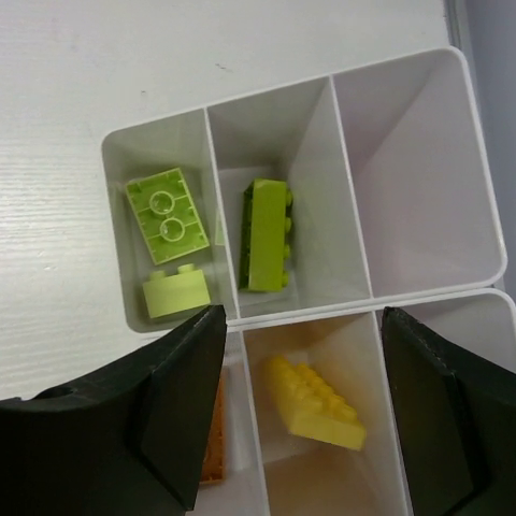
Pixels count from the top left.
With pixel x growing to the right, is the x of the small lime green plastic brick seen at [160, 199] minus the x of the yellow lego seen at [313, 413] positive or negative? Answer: negative
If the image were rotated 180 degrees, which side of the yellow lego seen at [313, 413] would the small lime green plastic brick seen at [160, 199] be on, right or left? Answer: right
